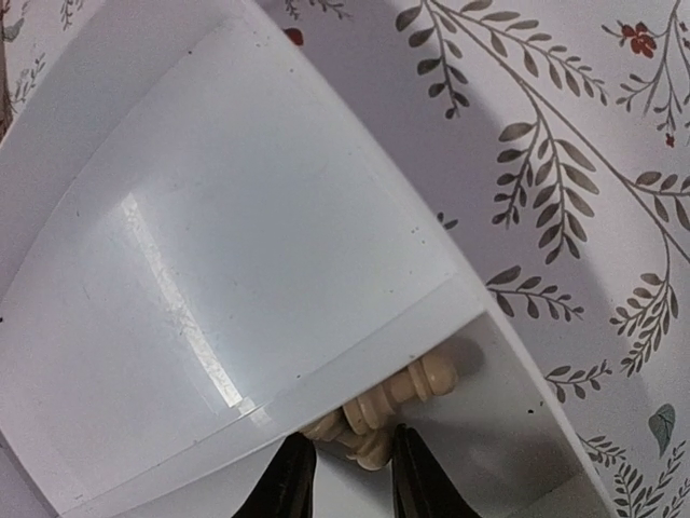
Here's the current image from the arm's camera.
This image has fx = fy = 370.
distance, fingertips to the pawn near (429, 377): 3.0 cm
